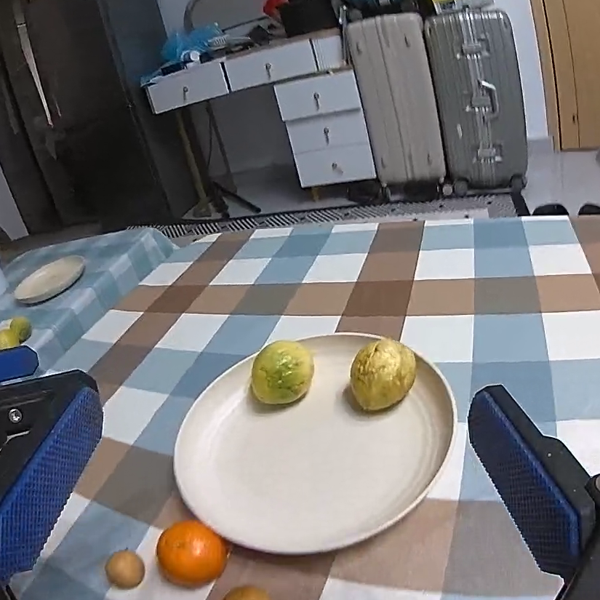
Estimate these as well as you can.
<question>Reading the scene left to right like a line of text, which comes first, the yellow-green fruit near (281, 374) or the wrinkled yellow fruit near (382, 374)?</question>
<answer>the yellow-green fruit</answer>
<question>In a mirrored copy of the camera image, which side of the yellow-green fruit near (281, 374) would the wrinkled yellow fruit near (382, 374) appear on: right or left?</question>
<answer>left</answer>
